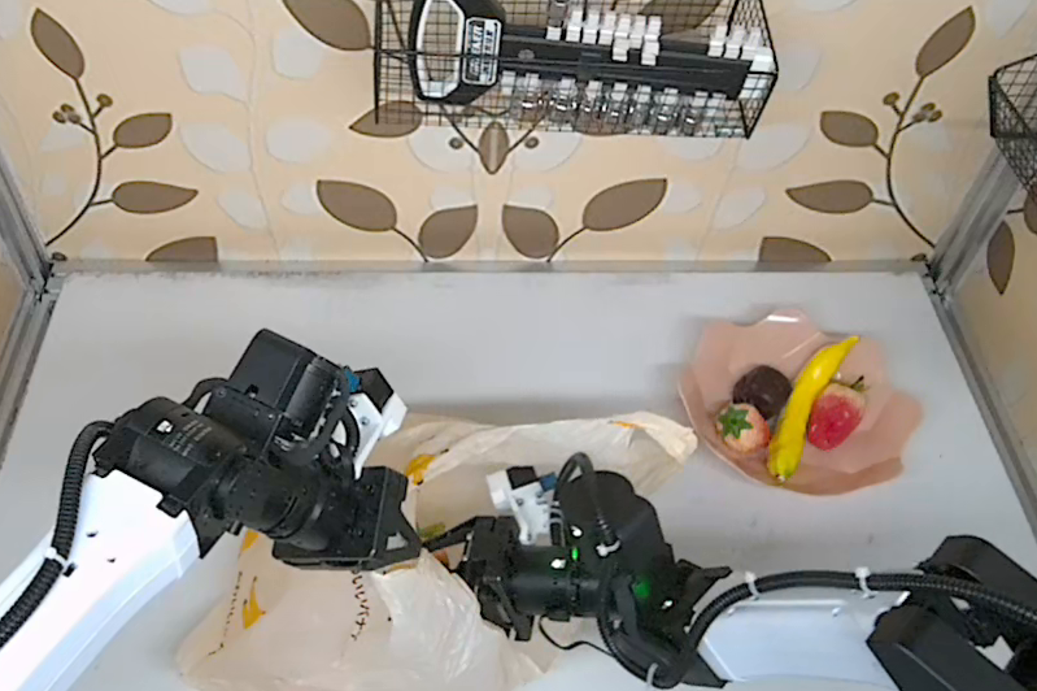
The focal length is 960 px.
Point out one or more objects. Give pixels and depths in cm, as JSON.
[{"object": "pink wavy fruit plate", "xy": [715, 355], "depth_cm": 109.4}]
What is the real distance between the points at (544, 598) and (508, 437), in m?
0.136
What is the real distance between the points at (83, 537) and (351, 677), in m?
0.313
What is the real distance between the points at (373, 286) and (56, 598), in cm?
78.2
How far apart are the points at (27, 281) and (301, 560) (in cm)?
77.1
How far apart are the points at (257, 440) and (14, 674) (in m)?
0.175
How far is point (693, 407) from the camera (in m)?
1.053
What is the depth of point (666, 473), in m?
0.863
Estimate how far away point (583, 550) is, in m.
0.704
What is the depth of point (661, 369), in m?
1.113
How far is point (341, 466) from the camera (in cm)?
64.3
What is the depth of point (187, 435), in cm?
53.1
